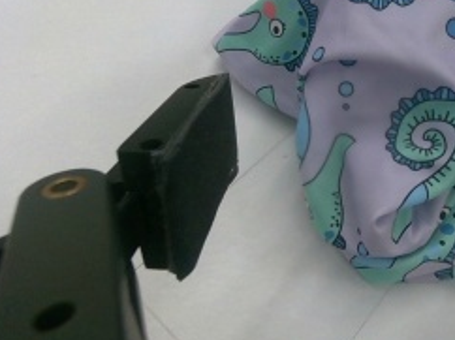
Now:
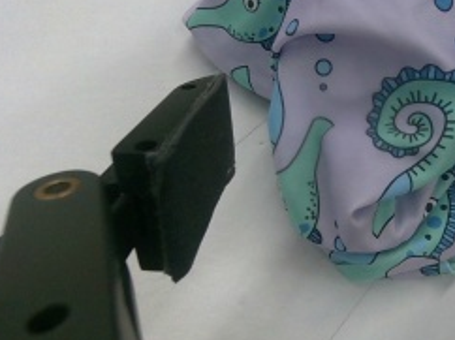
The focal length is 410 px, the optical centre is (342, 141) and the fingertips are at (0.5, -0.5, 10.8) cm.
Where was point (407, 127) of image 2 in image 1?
[422, 142]
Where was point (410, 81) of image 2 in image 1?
[425, 101]
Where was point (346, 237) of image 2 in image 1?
[368, 243]
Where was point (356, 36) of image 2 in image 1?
[376, 62]
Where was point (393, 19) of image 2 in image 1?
[410, 46]
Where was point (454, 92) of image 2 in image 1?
out of view
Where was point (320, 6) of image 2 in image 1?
[344, 35]
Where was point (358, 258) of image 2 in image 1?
[378, 262]
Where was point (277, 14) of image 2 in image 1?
[300, 38]
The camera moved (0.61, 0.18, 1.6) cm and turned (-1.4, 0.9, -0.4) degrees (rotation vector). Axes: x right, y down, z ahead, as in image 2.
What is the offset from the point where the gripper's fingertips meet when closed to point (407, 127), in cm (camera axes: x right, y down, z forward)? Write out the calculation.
In image 1: (422, 142)
Lens distortion: small
Without the rotation = (422, 142) rotated by (1.4, -0.9, 0.4) degrees = (415, 133)
Disparity in x = 415 - 407 = 8 px, too small to triangulate
Estimated depth: about 14.7 cm
Right of the camera = (x - centre x) * depth / focal length = (407 - 342) * 14.7 / 410 = 2.3 cm
Down from the camera = (y - centre y) * depth / focal length = (127 - 141) * 14.7 / 410 = -0.5 cm
From the fingertips = (right, down, depth) - fingertips = (2.3, -0.5, 14.7) - (0.5, -0.5, 10.8) = (1.8, 0.0, 3.9) cm
Would closing now pinch that exact spot? no
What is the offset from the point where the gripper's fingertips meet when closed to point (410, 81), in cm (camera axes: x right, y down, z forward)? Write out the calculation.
In image 1: (425, 101)
Lens distortion: small
Without the rotation = (425, 101) rotated by (1.4, -0.9, 0.4) degrees = (419, 92)
Disparity in y = 92 - 81 = 11 px
Pixels from centre = 92 - 141 = -49 px
Depth = (focal length * move down - pixels from centre * move ahead) / disparity = (410 * 0.18 - (-49) * 1.6) / 11 = (73.8 - (-78.4)) / 11 = 152.2 / 11 = 13.8 cm
Right of the camera = (x - centre x) * depth / focal length = (410 - 342) * 13.8 / 410 = 2.3 cm
Down from the camera = (y - centre y) * depth / focal length = (81 - 141) * 13.8 / 410 = -2.0 cm
From the fingertips = (right, down, depth) - fingertips = (2.3, -2.0, 13.8) - (0.5, -0.5, 10.8) = (1.8, -1.5, 3.0) cm
Would closing now pinch that exact spot? no
